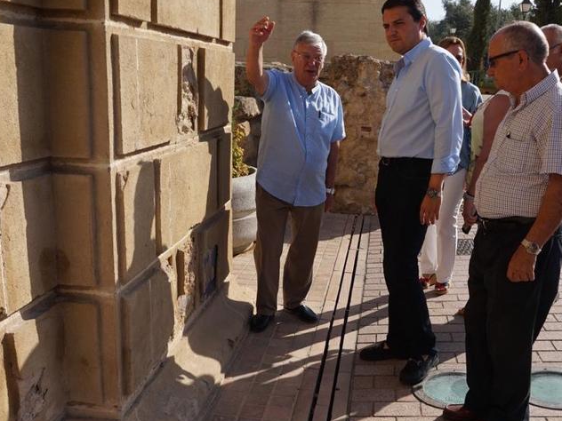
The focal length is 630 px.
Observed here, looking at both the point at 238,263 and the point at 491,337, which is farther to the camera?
the point at 238,263

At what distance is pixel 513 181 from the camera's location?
2835 mm

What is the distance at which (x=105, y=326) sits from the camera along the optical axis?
258 cm

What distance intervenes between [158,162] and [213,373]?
4.36ft

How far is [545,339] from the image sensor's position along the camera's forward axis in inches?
170

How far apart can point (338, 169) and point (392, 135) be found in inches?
178

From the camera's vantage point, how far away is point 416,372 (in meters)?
3.70

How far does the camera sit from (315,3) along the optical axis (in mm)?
15589

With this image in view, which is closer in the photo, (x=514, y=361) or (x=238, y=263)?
(x=514, y=361)

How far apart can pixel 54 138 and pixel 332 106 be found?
2414mm

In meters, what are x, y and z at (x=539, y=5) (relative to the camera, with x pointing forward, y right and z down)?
(34.10, 13.82, -10.98)

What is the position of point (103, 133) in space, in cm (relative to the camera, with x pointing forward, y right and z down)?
(240, -69, -30)

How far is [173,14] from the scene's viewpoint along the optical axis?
3.03m

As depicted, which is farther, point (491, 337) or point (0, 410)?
point (491, 337)

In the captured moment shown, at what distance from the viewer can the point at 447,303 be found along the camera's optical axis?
16.4 feet

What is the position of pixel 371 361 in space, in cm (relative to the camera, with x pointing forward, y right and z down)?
(400, 57, 96)

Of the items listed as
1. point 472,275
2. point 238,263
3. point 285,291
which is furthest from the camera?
point 238,263

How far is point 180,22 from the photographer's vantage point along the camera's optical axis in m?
3.13

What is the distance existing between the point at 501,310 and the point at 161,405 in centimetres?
167

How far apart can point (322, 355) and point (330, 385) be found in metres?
0.38

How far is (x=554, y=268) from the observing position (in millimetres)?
2933

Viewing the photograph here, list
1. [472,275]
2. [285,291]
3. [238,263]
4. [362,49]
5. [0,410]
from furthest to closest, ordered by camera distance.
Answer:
[362,49] > [238,263] > [285,291] > [472,275] > [0,410]

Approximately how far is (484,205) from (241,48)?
14.3m
